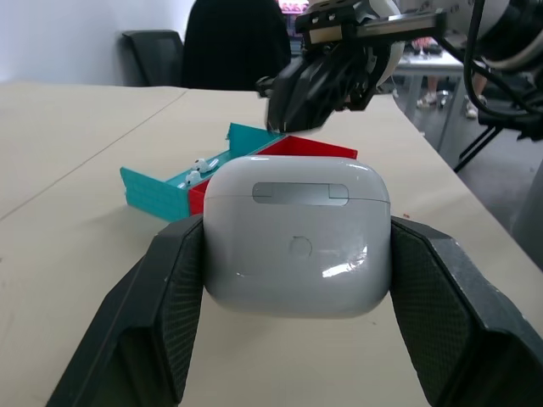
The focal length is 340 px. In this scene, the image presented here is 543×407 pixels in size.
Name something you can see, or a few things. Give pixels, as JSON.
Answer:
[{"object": "dark office chair", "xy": [157, 58]}]

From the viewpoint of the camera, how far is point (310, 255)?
85mm

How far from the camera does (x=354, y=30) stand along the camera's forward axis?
183 millimetres

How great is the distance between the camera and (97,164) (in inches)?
15.65

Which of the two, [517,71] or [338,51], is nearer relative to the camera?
[338,51]

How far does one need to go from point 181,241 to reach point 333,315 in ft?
0.14

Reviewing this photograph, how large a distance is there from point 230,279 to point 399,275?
45 mm

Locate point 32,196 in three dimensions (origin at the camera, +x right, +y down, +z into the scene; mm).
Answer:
(-235, -10, 326)

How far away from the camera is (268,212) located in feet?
0.29

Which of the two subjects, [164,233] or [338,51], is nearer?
[164,233]

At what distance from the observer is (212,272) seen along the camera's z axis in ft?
0.29

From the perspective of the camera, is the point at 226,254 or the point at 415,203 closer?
the point at 226,254

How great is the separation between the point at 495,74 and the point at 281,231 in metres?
0.30

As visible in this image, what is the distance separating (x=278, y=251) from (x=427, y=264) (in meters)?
0.04

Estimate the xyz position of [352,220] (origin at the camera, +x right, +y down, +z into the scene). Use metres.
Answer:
(0.021, 0.004, 0.087)

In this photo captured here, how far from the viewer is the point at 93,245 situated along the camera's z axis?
0.838 ft

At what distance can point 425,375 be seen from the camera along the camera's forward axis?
0.07 meters

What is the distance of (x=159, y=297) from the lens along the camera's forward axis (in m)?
0.06
